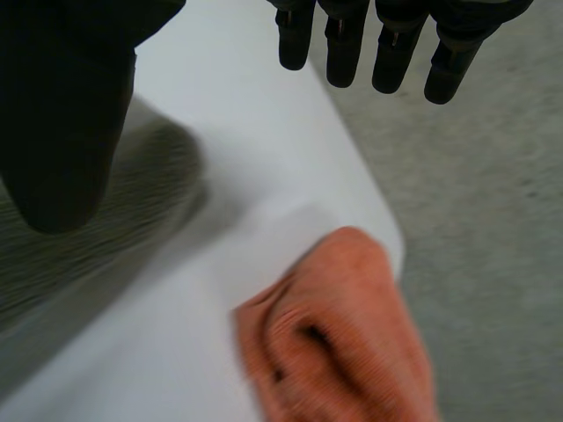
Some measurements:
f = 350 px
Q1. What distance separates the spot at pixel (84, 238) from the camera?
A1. Roughly 17.7 cm

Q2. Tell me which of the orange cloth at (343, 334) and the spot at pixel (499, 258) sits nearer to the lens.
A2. The orange cloth at (343, 334)

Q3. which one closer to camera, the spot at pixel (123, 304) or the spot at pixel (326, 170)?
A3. The spot at pixel (123, 304)

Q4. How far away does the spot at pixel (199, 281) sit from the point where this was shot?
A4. Roughly 22.3 cm

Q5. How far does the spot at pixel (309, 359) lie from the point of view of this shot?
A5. Roughly 20.7 cm

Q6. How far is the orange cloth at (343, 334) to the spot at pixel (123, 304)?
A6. Roughly 12.3 cm

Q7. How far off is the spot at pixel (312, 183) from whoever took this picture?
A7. Roughly 41.2 cm

